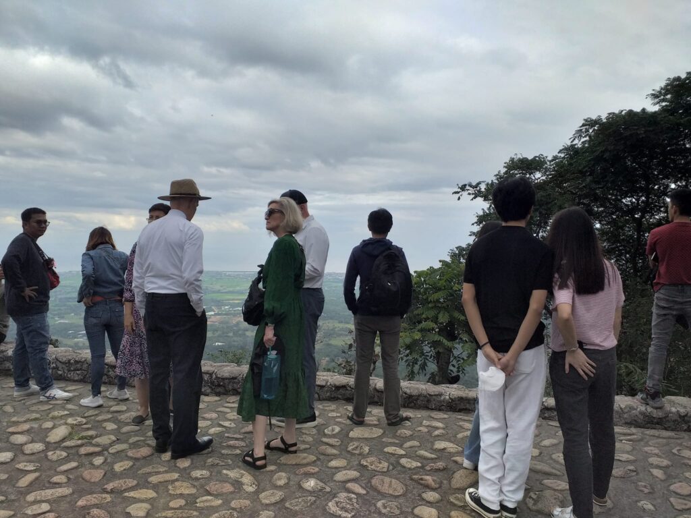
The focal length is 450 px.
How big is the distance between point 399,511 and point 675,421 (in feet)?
11.4

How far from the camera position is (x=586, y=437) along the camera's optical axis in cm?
283

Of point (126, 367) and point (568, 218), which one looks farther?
point (126, 367)

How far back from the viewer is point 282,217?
3.72 metres

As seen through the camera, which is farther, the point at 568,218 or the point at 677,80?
the point at 677,80

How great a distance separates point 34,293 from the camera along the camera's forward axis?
5.39 meters

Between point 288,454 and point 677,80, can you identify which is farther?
point 677,80

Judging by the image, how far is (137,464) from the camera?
3832 millimetres

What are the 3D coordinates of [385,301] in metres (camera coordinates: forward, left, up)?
(4.33, -0.39, -0.40)

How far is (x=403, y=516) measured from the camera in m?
3.07

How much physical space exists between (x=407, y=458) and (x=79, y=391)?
448cm

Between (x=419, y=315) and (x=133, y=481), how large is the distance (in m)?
7.99

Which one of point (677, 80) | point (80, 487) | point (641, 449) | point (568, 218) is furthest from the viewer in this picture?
point (677, 80)

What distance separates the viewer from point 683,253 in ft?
14.9

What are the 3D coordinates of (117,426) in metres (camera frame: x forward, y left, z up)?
(4.69, 2.37, -1.74)

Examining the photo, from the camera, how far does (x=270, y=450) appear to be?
160 inches

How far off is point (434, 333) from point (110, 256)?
7182mm

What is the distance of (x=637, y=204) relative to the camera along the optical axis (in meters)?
16.5

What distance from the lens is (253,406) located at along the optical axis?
3.72 metres

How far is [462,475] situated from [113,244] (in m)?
4.60

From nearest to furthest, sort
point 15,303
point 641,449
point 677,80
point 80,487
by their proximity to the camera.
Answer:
point 80,487, point 641,449, point 15,303, point 677,80

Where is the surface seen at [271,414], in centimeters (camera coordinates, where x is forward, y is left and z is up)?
(371, 61, -128)

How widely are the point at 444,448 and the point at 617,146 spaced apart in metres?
14.3
